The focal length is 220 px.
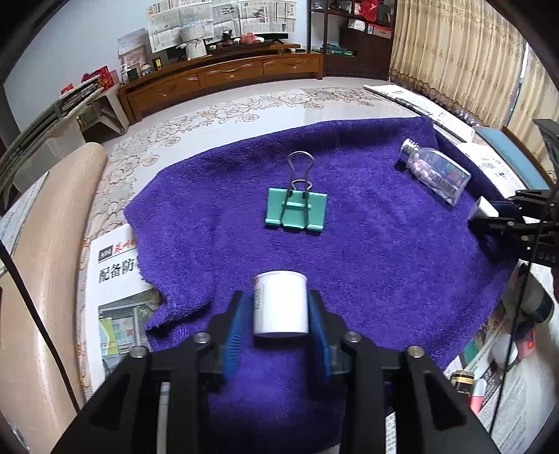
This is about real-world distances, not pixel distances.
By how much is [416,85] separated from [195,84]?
2.388m

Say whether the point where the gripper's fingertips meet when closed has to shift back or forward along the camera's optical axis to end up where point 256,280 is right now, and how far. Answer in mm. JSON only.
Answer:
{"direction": "back", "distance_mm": 19}

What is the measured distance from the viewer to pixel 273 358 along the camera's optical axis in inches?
4.31

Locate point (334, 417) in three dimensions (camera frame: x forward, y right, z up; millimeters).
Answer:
(86, 33, -97)

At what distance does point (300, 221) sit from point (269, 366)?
9.8 centimetres

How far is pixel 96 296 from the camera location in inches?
5.28

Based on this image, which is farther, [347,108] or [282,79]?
[282,79]

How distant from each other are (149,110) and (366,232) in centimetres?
198.4

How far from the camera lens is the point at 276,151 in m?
0.180

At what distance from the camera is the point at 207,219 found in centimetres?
15.4

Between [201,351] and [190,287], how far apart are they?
0.043 meters

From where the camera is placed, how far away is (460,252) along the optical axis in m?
0.139

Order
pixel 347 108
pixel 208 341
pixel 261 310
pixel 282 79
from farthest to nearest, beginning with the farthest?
1. pixel 282 79
2. pixel 347 108
3. pixel 261 310
4. pixel 208 341

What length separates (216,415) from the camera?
0.088 meters

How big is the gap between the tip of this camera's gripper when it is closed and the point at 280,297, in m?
0.029

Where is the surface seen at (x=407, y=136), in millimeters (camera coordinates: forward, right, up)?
(213, 168, 136)

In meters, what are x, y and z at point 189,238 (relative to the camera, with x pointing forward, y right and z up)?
(0.132, -0.056, 0.003)

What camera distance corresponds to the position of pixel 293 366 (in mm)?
106

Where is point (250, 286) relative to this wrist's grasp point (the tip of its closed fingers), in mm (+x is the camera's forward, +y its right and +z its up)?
(3, -16, 7)

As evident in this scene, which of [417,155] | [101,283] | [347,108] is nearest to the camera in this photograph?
[101,283]

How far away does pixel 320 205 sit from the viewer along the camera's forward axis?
5.78 inches

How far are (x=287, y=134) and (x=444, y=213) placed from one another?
0.170m

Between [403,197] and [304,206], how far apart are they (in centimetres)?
10.3

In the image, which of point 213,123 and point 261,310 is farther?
point 213,123

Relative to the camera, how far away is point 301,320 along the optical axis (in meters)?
0.101

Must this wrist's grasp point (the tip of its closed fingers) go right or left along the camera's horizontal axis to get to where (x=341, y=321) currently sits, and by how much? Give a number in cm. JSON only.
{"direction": "right", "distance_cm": 2.9}

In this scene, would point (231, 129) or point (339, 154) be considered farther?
point (231, 129)
